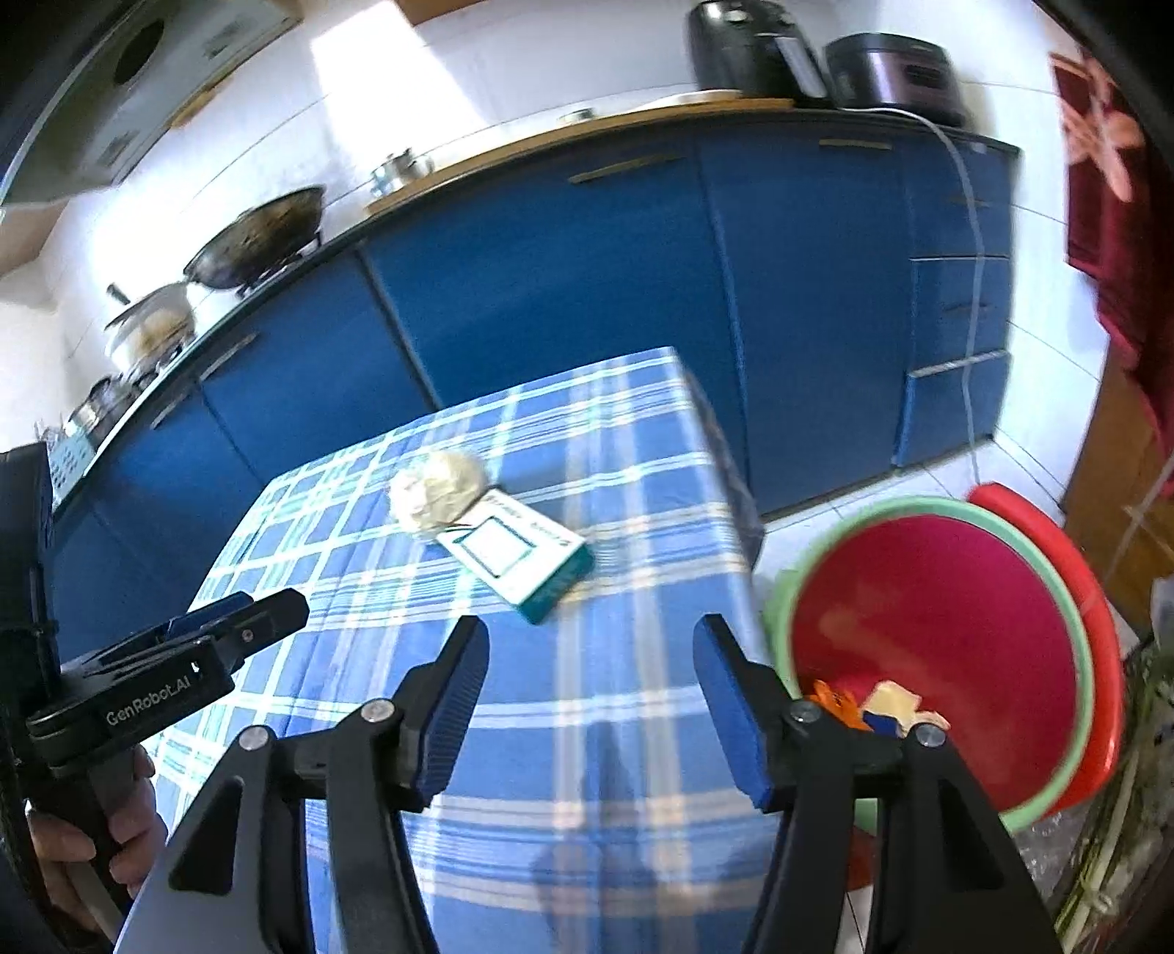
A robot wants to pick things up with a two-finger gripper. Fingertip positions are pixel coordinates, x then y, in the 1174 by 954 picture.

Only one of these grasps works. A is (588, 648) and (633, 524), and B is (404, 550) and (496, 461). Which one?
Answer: B

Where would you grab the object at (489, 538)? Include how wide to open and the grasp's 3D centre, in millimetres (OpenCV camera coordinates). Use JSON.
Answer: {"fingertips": [[450, 581], [536, 504]], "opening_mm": 71, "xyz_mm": [-56, 20, 266]}

